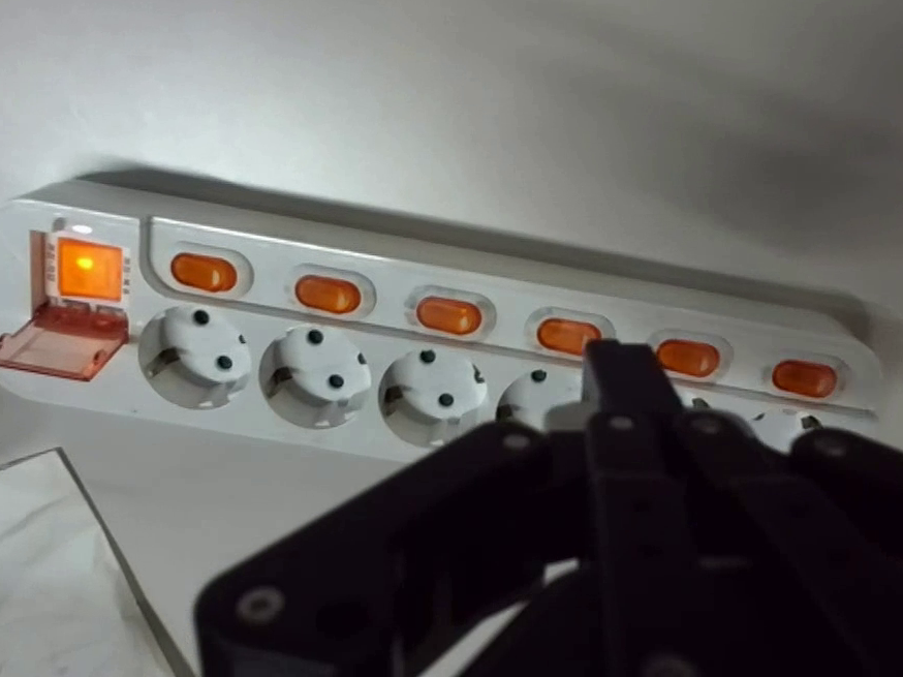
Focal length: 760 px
I'd like to know the width of the lit main switch at [89, 270].
Options: 49 mm | 23 mm | 105 mm
-> 23 mm
Compute the depth of the lit main switch at [89, 270] in camera coordinates.
Options: 181 mm | 259 mm
-> 259 mm
